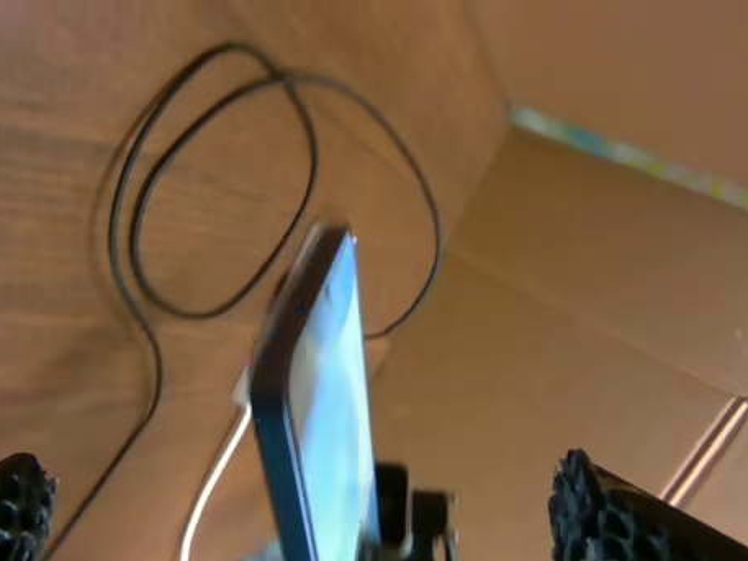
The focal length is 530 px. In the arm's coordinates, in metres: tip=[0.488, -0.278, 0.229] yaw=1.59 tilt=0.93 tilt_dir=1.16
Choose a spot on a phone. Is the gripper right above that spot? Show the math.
Phone: at (315, 393)
Spot straight below the gripper: (287, 471)
Offset right in the picture ≈ 0.015 m
Offset up in the picture ≈ 0.003 m
Picture right, in the arm's axes = (cos(yaw), sin(yaw)) = (cos(1.59), sin(1.59)) = (-0.019, 1.000)
Picture up, in the arm's axes = (-sin(yaw), cos(yaw)) = (-1.000, -0.019)
Move = offset right × picture right + offset up × picture up = 0.015 × (-0.019, 1.000) + 0.003 × (-1.000, -0.019) = (-0.003, 0.015) m
Target = tip + move = (0.488, -0.278) + (-0.003, 0.015) = (0.485, -0.263) m
Distance to move = √((-0.003)² + 0.015²) = 0.015 m
Lined up (within 0.02 m)? 0.015 < 0.02, so yes
